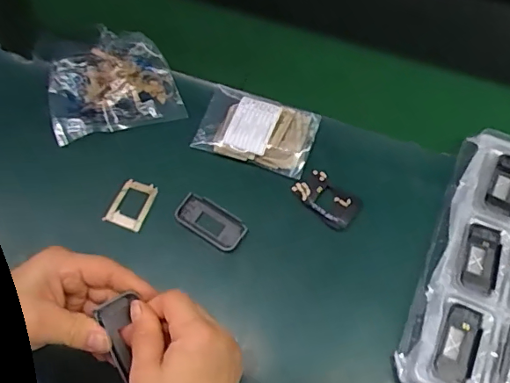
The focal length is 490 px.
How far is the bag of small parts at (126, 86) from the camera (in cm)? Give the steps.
Opposite edges: (48, 101), (171, 72)
Actual span ≈ 15.5 cm
Apparent span = √((171 - 48)² + (101 - 72)²) = 126 px
Distance = focal length × actual span / apparent span = 490 × 15.5 / 126 = 60.3 cm
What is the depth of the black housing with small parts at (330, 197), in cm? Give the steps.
Opposite edges: (297, 180), (350, 223)
Actual span ≈ 7.6 cm
Apparent span = √((350 - 297)² + (223 - 180)²) = 68 px
Distance = focal length × actual span / apparent span = 490 × 7.6 / 68 = 54.8 cm
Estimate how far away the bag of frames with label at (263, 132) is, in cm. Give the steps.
Opposite edges: (203, 115), (311, 148)
Actual span ≈ 13.3 cm
Apparent span = √((311 - 203)² + (148 - 115)²) = 113 px
Distance = focal length × actual span / apparent span = 490 × 13.3 / 113 = 57.7 cm
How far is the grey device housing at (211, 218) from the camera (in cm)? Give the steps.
Opposite edges: (181, 202), (240, 241)
Actual span ≈ 7.8 cm
Apparent span = √((240 - 181)² + (241 - 202)²) = 71 px
Distance = focal length × actual span / apparent span = 490 × 7.8 / 71 = 53.8 cm
